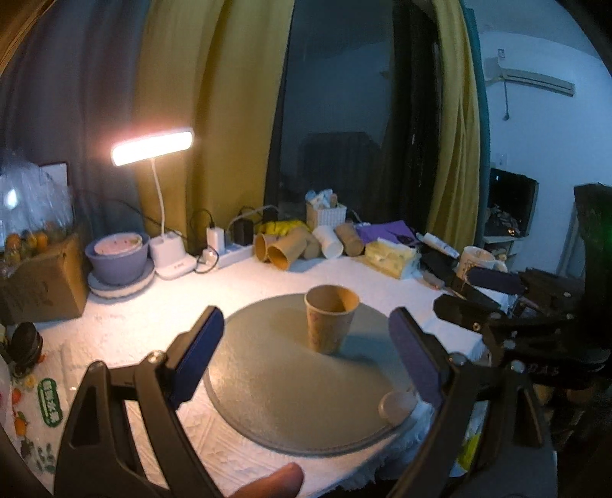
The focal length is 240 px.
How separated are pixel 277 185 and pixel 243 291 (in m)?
0.377

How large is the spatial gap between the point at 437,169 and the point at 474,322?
3.821ft

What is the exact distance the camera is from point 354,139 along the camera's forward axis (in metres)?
0.916

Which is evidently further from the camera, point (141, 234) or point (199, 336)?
point (141, 234)

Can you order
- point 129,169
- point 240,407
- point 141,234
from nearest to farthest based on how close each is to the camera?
point 240,407
point 129,169
point 141,234

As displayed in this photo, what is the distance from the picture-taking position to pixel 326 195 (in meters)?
0.682

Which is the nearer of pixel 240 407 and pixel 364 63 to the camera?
pixel 240 407

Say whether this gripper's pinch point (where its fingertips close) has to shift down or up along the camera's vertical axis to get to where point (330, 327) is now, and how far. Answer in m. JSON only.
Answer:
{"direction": "down", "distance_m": 0.065}

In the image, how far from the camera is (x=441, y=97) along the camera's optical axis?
87.4 centimetres

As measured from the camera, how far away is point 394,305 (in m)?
0.428

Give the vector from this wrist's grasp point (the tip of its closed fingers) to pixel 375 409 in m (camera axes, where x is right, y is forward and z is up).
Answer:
(0.084, 0.088, -0.155)

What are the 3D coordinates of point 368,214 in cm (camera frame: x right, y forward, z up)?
(34.1, 118.7, 17.5)

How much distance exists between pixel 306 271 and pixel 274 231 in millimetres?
155

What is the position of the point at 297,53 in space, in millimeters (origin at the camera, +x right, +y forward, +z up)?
(-20, 579, 643)

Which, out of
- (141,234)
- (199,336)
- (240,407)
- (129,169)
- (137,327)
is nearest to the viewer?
(199,336)

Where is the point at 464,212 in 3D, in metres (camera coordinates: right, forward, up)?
(0.847, 1.010, 0.185)

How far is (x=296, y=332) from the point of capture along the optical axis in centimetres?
34.9

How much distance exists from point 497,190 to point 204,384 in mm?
2072

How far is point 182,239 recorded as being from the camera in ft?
1.722

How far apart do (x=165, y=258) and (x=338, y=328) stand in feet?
1.378

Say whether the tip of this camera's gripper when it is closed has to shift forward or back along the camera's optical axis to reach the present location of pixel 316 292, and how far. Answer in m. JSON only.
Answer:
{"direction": "forward", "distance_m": 0.193}

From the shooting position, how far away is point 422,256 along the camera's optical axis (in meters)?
0.570

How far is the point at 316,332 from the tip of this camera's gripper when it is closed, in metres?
0.181

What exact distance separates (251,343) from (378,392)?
191 millimetres

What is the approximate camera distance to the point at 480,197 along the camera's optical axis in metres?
0.962

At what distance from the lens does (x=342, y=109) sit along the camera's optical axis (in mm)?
807

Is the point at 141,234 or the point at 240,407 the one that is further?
the point at 141,234
